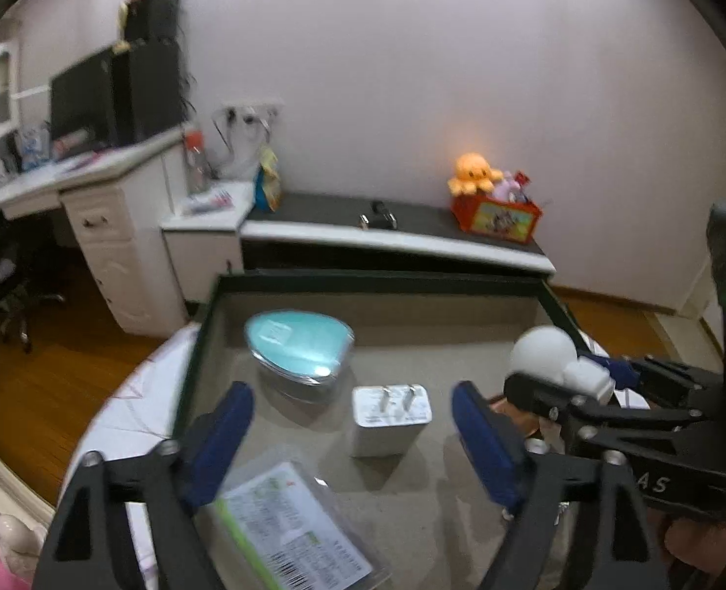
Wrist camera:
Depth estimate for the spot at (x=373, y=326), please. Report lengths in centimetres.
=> 24.2 centimetres
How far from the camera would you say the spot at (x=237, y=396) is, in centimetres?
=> 9.4 centimetres
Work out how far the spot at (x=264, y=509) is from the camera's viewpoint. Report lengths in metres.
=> 0.111 metres
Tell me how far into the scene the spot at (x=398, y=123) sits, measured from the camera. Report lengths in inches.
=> 40.5 inches
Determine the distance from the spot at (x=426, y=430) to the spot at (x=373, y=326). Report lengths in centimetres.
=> 9.3 centimetres
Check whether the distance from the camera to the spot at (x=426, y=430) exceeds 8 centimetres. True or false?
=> true
